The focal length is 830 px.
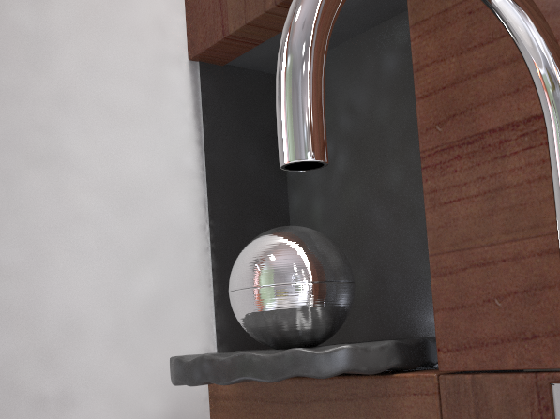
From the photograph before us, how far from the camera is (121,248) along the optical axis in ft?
2.57

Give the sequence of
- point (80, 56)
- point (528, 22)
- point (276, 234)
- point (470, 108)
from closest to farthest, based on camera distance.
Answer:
point (528, 22) → point (470, 108) → point (276, 234) → point (80, 56)

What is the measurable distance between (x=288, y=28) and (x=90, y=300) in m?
0.49

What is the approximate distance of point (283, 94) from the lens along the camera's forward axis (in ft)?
1.05

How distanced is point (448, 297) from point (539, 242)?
0.27ft

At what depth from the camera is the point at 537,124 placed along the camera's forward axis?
0.50 meters

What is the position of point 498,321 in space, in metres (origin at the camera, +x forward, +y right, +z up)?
(0.52, 0.14, -0.07)

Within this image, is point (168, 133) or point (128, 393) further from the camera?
point (168, 133)

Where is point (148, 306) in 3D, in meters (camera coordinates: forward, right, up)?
(0.79, -0.12, -0.09)

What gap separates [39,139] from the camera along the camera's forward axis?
76cm

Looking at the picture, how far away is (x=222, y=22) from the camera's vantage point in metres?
0.81

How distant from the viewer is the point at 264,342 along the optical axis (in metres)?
0.66

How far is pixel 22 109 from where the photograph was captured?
755mm

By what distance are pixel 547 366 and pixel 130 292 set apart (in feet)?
1.38

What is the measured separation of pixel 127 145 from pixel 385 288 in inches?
11.0

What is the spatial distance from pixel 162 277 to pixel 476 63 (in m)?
0.39

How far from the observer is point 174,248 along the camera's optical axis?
0.81 meters

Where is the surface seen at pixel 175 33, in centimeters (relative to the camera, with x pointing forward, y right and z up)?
(86, -10, 18)

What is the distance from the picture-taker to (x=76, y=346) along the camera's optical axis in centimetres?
74

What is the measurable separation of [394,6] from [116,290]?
0.36 m

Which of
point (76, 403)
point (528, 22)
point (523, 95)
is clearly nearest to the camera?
point (528, 22)

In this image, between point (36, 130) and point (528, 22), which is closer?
point (528, 22)

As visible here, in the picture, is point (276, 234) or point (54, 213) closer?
point (276, 234)
